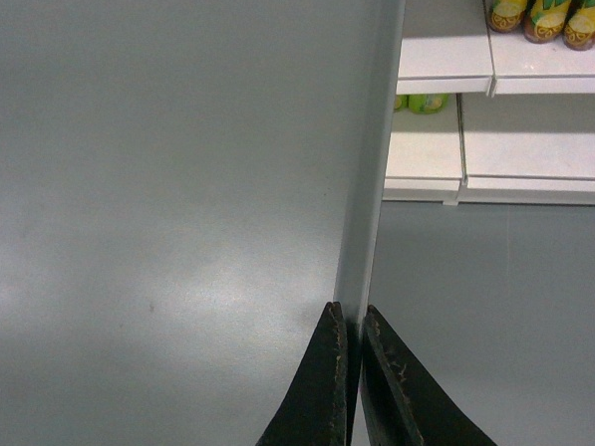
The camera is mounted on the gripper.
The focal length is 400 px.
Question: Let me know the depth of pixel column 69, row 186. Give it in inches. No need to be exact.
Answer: 5 inches

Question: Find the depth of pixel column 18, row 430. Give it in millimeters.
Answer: 118 millimeters

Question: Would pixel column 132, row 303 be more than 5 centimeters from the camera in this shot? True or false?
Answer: true

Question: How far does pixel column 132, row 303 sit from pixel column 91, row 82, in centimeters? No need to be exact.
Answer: 8 centimeters

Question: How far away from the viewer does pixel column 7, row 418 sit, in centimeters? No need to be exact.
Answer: 12 centimeters

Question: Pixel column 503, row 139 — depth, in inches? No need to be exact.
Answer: 35 inches

